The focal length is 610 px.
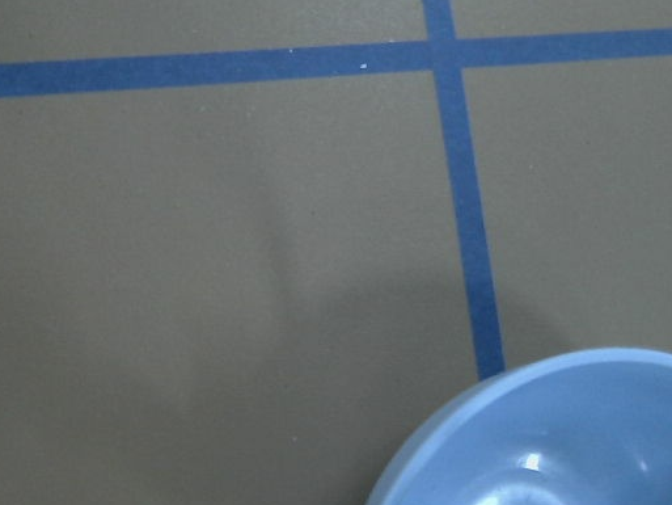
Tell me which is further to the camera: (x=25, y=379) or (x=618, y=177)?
(x=618, y=177)

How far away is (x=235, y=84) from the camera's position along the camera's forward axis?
0.630 ft

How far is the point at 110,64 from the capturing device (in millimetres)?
185

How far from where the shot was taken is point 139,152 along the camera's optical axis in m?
0.18

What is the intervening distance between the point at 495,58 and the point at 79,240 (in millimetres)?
148

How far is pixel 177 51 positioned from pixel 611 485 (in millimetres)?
189

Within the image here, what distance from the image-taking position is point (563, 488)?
18.7 cm

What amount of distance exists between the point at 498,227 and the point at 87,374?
0.14 meters

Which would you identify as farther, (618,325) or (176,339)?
(618,325)

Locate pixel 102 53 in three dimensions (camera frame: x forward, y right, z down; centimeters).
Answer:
(18.5, -7.0, -6.0)

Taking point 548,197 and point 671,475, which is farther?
point 548,197

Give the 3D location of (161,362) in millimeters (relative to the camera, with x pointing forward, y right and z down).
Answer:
(180, -52, 33)

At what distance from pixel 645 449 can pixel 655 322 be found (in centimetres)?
5.3

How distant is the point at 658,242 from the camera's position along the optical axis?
217 millimetres

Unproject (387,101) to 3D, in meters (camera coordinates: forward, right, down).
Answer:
(0.201, 0.017, -0.049)

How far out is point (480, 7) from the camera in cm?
21.1

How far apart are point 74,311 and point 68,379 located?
20 millimetres

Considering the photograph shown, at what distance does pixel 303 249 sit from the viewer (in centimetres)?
19.1

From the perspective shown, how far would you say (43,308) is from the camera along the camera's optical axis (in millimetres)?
175

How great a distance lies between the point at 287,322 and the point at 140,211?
0.06 metres

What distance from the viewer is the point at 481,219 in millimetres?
204
